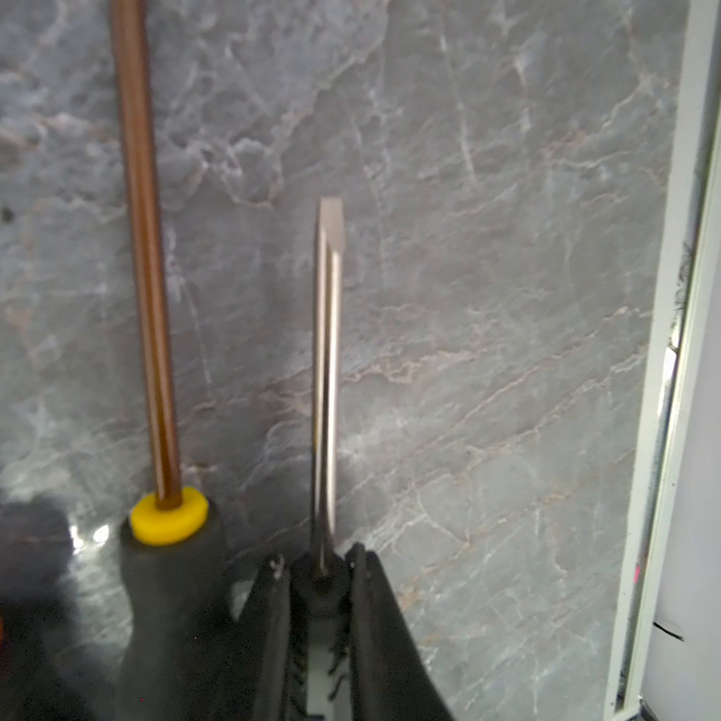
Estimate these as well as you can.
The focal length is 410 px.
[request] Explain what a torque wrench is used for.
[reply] It is used to tighten bolts or nuts to a specific torque.
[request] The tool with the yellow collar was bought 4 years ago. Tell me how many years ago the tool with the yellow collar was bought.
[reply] It was bought 4 years ago.
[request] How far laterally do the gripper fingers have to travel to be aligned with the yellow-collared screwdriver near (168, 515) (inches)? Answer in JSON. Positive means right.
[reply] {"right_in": -1}
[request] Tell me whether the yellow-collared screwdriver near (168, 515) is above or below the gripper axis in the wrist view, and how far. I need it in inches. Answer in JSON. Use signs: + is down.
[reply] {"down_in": -1}
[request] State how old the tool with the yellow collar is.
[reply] Can't tell its age from the photo.
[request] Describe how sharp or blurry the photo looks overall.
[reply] The photo looks somewhat soft and blurry, without crisp fine detail.
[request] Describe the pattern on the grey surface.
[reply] It has a marble-like pattern of pale, irregular veins.
